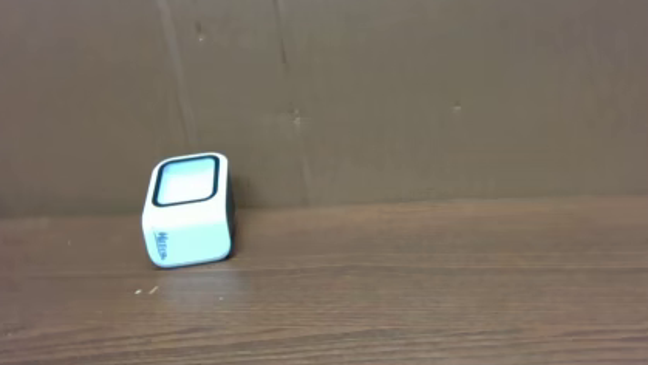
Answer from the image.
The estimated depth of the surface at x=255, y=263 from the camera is 53 cm.
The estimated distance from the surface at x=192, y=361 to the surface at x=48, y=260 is 32 cm.
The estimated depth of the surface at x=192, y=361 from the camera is 40 cm.
